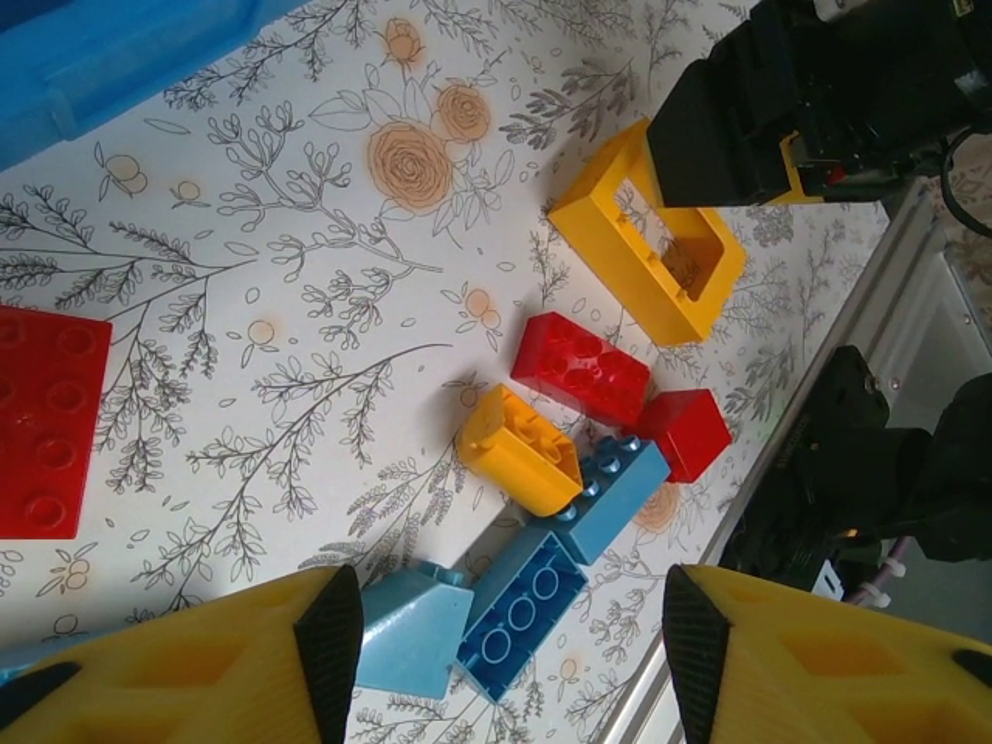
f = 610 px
If you cut out the small red brick at pixel (687, 430) and the orange brick at pixel (520, 451) and pasted them in a row reversing their left-to-right order, which would be leftmost, the orange brick at pixel (520, 451) or the small red brick at pixel (687, 430)? Answer: the small red brick
From the camera's view, which way would the small red brick at pixel (687, 430) have to be slid to move it away from the gripper, left or right? Answer: right
If the red plate at pixel (47, 419) were pushed to the left in the image, would it end up nearer the photo's centre? Answer: no
